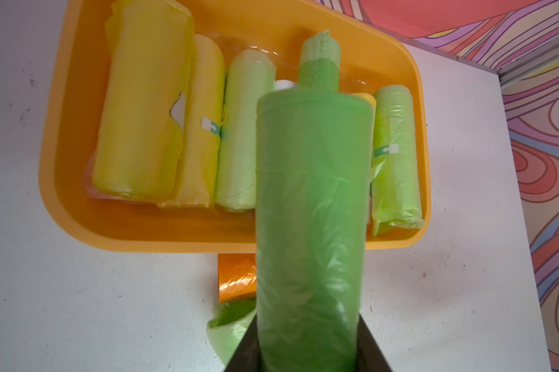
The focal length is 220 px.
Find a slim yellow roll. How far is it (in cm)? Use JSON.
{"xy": [193, 193], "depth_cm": 18.6}
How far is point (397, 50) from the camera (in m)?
0.29
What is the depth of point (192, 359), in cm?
21.7
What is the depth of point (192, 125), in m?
0.19
